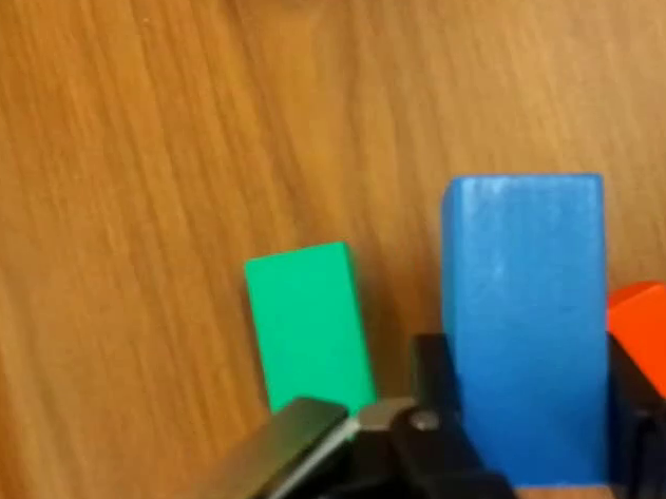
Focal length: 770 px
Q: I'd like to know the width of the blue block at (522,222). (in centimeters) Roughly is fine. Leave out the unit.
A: 3
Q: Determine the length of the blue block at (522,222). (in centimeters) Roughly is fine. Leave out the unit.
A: 6
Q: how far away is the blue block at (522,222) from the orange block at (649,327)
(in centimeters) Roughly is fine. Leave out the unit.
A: 7
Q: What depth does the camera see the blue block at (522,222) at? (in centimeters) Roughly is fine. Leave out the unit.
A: 15
